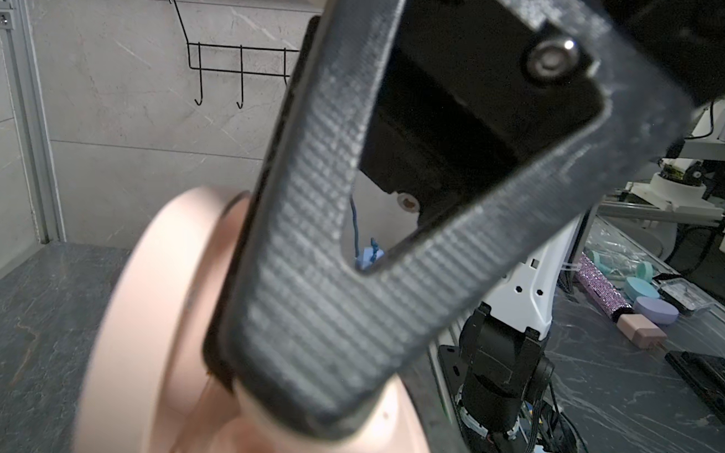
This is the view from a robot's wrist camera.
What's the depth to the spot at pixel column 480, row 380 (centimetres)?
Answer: 10.2 cm
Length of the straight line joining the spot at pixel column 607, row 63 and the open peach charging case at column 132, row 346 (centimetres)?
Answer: 7.9 cm
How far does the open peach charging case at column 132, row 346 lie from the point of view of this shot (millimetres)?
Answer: 40 mm
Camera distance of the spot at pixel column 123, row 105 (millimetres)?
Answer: 614 mm
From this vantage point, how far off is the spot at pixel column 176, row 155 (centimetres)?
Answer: 66.6 cm
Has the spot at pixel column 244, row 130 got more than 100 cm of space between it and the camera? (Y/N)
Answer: N
